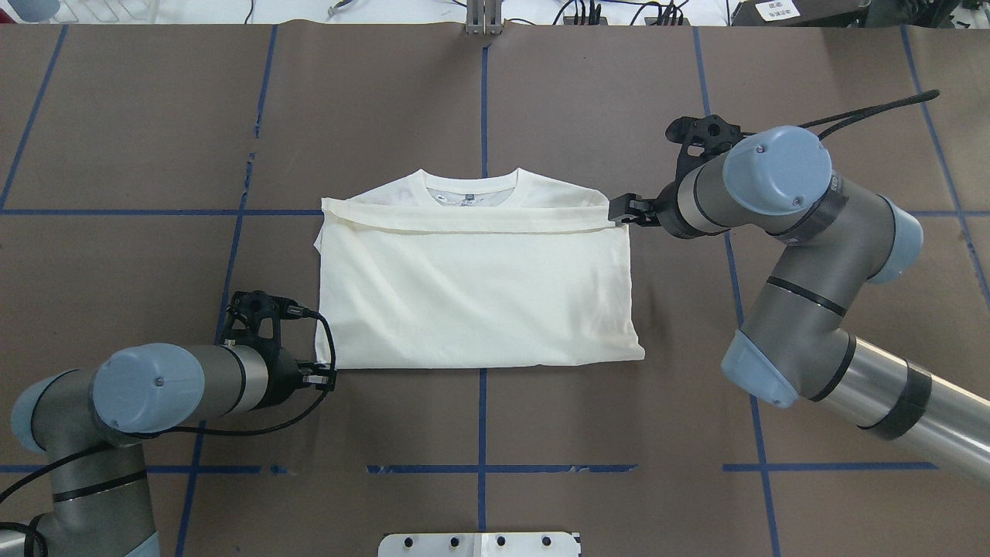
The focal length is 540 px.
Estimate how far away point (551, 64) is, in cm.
101.5
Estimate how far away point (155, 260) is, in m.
0.86
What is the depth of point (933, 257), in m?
0.88
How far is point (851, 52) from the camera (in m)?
1.03
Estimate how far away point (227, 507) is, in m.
0.73
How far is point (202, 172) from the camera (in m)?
0.93
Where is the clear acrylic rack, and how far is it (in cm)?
(78, 11), 116.0 cm
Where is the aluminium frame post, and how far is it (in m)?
(483, 17), 0.990 m
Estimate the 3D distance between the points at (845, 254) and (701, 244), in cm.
39.8
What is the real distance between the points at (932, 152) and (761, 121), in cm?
29.2
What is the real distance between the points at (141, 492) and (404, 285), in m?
0.42
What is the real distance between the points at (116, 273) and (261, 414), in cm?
34.0
